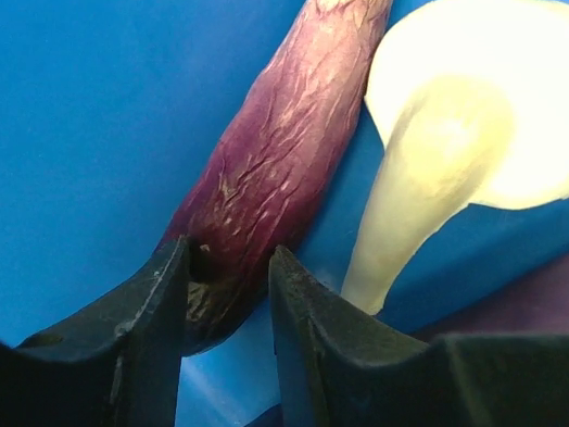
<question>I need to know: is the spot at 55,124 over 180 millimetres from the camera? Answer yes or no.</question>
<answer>no</answer>
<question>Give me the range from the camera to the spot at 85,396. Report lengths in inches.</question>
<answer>2.0</answer>
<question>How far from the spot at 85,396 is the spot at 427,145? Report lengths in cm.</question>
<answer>9.9</answer>
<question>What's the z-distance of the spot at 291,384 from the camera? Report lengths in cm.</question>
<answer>10.2</answer>
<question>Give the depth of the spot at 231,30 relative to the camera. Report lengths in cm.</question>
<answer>13.2</answer>
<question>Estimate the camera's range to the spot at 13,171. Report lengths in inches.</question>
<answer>4.3</answer>
